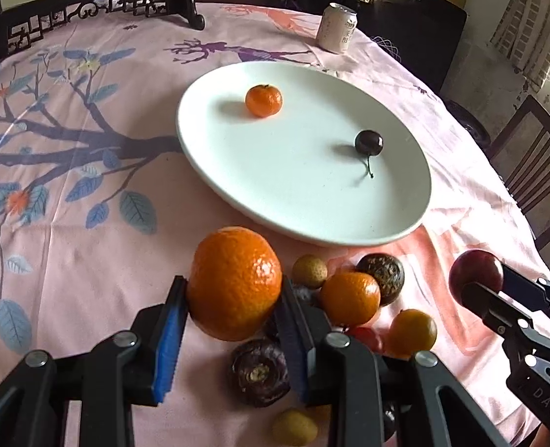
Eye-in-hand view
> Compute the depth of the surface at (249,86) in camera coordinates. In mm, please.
317mm, roughly.
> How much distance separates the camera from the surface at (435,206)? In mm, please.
The camera is 299mm from the surface at (435,206).
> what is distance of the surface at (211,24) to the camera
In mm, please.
Around 462mm.
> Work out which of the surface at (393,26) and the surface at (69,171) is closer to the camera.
The surface at (69,171) is nearer.
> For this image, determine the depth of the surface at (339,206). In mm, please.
I'd estimate 257mm.
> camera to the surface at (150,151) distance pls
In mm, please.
Roughly 245mm.
